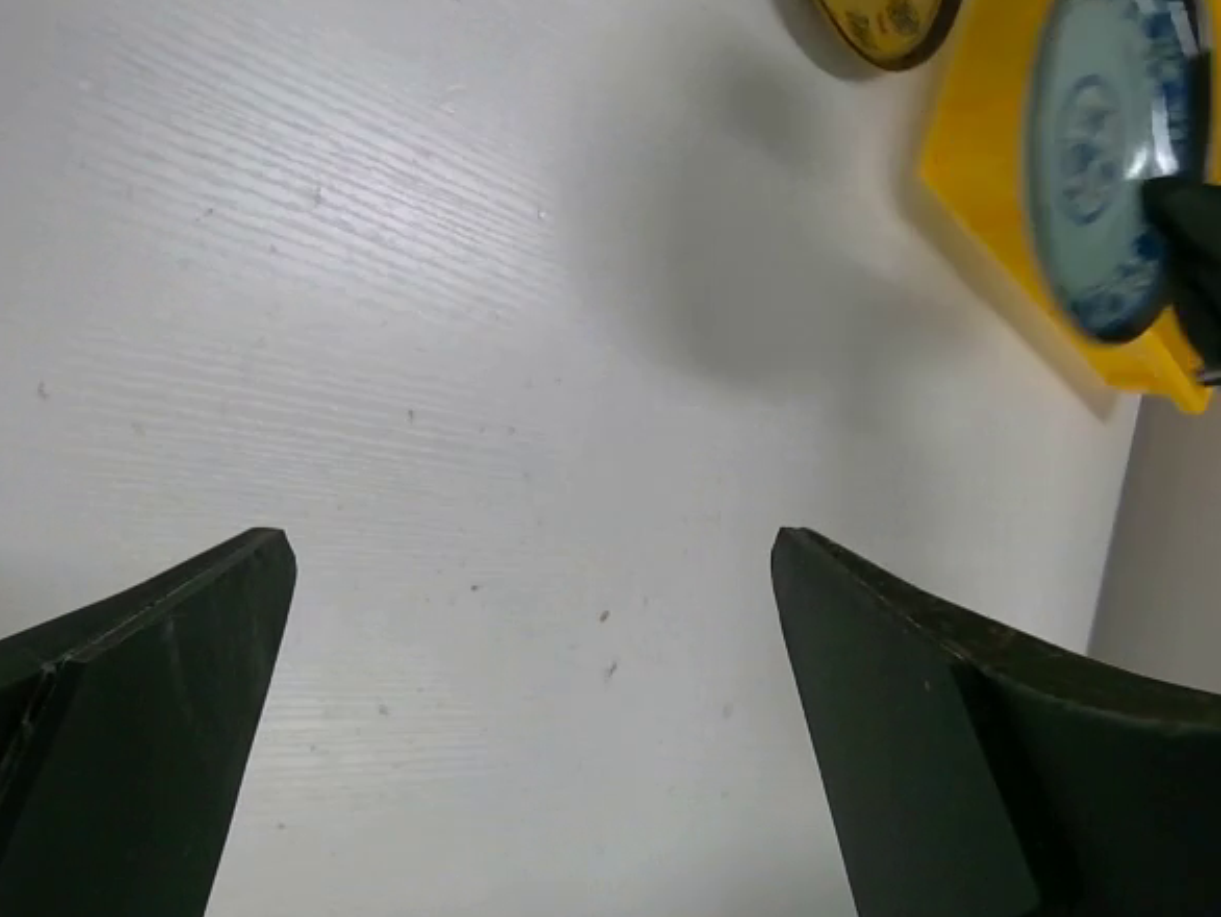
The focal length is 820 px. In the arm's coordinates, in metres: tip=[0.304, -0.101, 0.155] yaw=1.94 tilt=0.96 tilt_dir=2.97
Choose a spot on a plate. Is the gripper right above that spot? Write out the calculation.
Plate: pixel (1117, 121)
Going straight down, the gripper lands at: (281, 466)
Error right in the picture ≈ 0.276 m
Error up in the picture ≈ 0.124 m
Picture right, in the arm's axes = (cos(yaw), sin(yaw)) = (cos(1.94), sin(1.94)) = (-0.361, 0.933)
Picture up, in the arm's axes = (-sin(yaw), cos(yaw)) = (-0.933, -0.361)
Move = error right × picture right + error up × picture up = 0.276 × (-0.361, 0.933) + 0.124 × (-0.933, -0.361) = (-0.215, 0.213) m
New position = tip + move = (0.304, -0.101) + (-0.215, 0.213) = (0.089, 0.112) m
Distance to move = √((-0.215)² + 0.213²) = 0.303 m
Lined up (within 0.02 m)? 0.303 ≥ 0.02, so no
